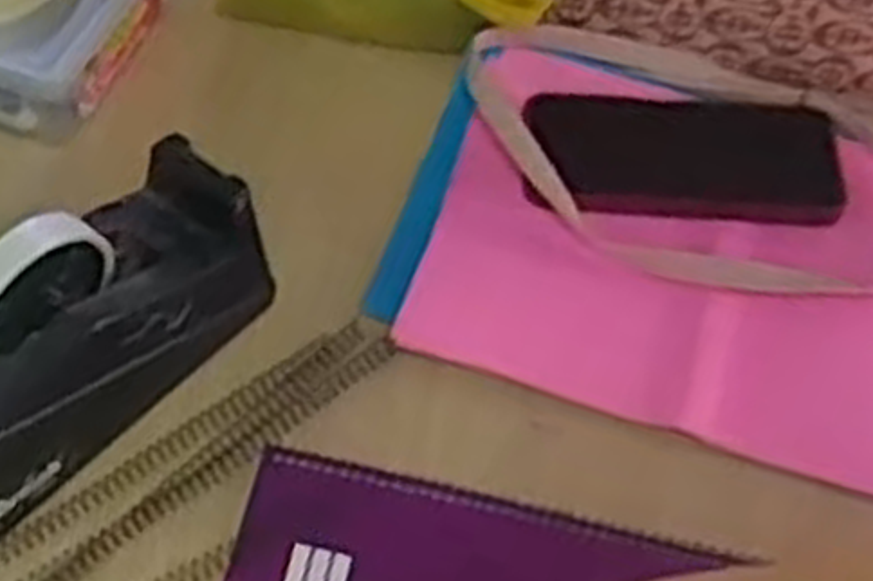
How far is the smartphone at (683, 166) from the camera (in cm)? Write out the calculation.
Edge pixels: (532, 137), (840, 156)
True size across the line of sight ≈ 16.6 cm
Size in the image = √((840 − 532)² + (156 − 137)²) = 309 px
Focal length ≈ 1440 px
Depth = focal length × true size ÷ size in the image = 1440 × 16.6 ÷ 309 = 77.4 cm
